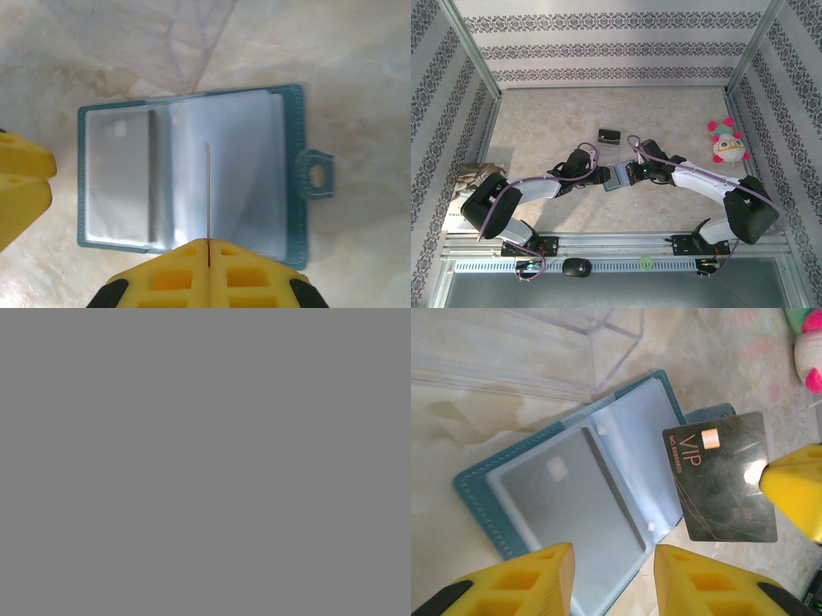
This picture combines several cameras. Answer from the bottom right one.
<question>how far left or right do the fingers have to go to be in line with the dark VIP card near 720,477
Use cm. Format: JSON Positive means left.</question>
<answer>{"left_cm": -6.3}</answer>
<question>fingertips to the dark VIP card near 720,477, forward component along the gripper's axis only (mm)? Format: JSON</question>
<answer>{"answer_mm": 62}</answer>
